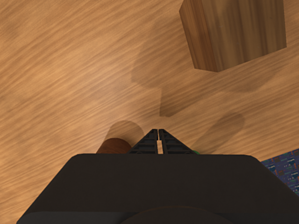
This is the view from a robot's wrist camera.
closer: the block seen at (232, 31) or the spot at (66, 119) = The block seen at (232, 31)
closer: the spot at (229, 152) or the spot at (185, 81) = The spot at (185, 81)
closer: the spot at (297, 22) or the spot at (291, 91) = The spot at (297, 22)
measured depth of the spot at (47, 31) = 153 millimetres
the spot at (291, 91)–the block seen at (232, 31) distance = 135 millimetres
camera-to-spot at (12, 23) distance = 152 millimetres
